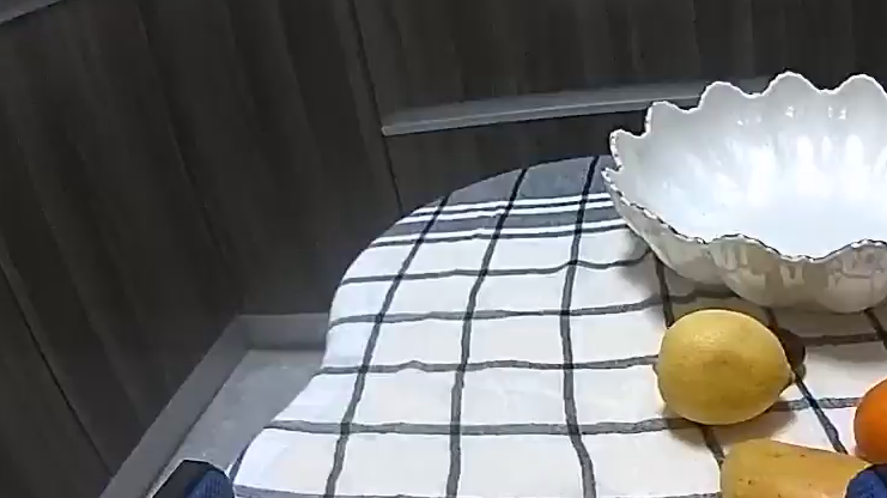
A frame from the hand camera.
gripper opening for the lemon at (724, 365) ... 2 in.
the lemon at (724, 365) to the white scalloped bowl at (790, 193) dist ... 10 in.
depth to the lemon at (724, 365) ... 13 in.
